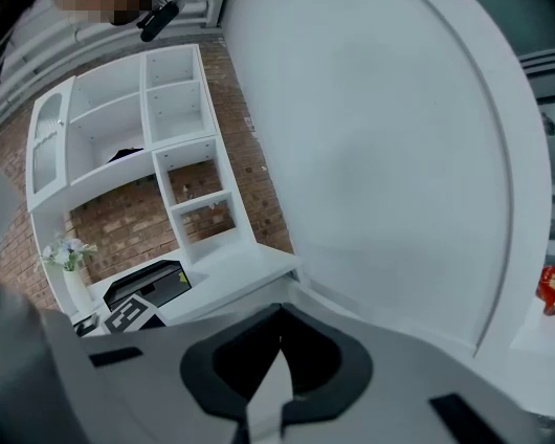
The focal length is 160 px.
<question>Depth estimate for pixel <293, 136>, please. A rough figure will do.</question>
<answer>69 centimetres</answer>
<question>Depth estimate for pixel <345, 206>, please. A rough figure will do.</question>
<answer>58 centimetres</answer>
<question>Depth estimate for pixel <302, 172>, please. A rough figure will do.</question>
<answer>73 centimetres</answer>
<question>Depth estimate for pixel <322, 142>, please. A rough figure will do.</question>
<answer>57 centimetres</answer>
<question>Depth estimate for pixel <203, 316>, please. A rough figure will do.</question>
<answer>26 centimetres</answer>
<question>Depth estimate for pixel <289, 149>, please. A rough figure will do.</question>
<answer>75 centimetres</answer>
